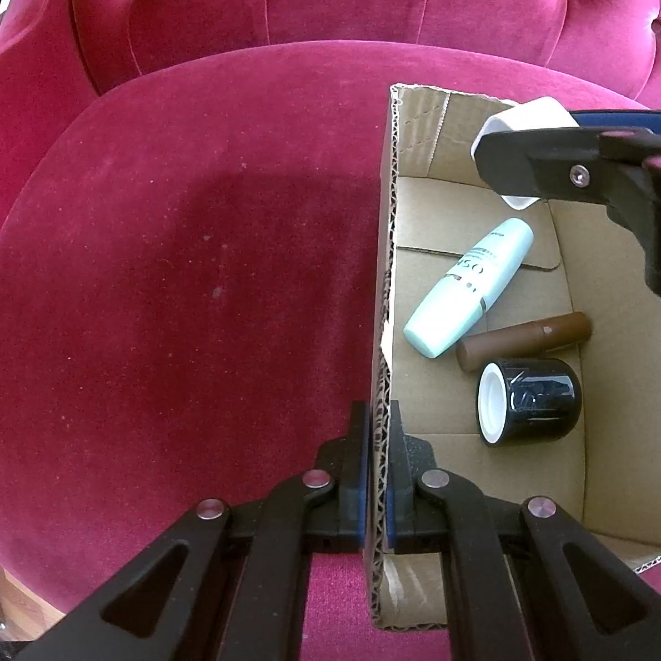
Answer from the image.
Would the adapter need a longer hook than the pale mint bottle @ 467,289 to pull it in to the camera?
No.
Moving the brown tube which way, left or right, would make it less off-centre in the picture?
Left.
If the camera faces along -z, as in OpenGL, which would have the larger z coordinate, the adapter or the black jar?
The adapter.
